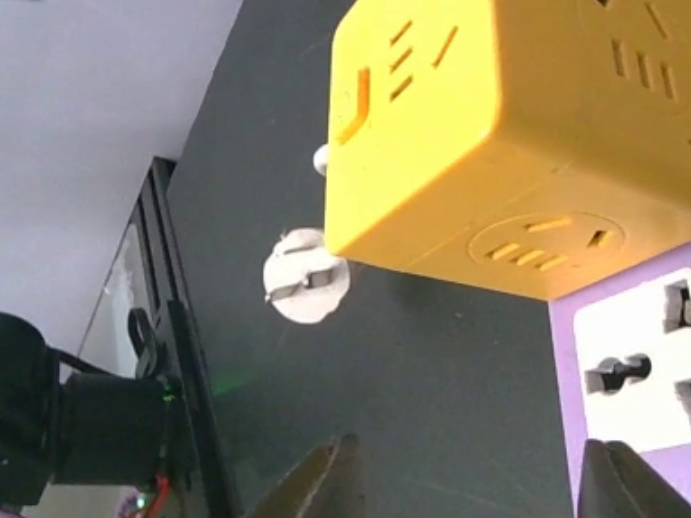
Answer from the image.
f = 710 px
Hit the yellow cube plug sideways toward the nearest side edge of the frame. Which way is that, right or left?
1) right
2) left
1
Which half of the photo would a careless crop have to discard to lose the yellow cube plug, right or left?
1) left
2) right
2
